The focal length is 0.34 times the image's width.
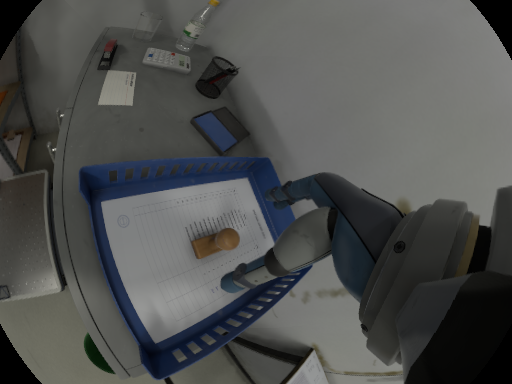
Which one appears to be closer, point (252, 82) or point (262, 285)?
point (262, 285)

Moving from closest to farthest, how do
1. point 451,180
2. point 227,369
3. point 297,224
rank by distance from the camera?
1. point 297,224
2. point 451,180
3. point 227,369

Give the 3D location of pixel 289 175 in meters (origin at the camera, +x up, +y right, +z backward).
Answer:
(0.039, 0.079, -0.401)

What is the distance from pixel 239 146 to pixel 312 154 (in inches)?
7.10

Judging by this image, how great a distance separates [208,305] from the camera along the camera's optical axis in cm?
22.1

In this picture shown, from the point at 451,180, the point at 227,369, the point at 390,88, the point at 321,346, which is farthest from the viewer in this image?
the point at 227,369

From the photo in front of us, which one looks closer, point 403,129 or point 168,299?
point 168,299

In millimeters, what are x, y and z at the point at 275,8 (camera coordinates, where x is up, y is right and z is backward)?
(568, 60, -317)

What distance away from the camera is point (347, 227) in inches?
2.43

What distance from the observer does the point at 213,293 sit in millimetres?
235

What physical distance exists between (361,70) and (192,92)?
405mm

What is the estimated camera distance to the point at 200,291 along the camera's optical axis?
0.734 ft

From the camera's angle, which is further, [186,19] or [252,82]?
[186,19]

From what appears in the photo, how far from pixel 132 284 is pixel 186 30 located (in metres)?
0.681

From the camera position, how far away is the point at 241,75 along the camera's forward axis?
1.484ft

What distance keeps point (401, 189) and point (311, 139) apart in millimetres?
213

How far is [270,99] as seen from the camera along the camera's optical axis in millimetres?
401

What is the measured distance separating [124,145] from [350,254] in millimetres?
325

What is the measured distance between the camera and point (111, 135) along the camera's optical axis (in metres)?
0.212

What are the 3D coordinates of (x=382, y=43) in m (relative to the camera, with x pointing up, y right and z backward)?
(0.301, 0.256, -0.189)

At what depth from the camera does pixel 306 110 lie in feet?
1.128

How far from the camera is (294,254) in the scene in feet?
0.260

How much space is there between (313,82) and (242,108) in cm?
22.6
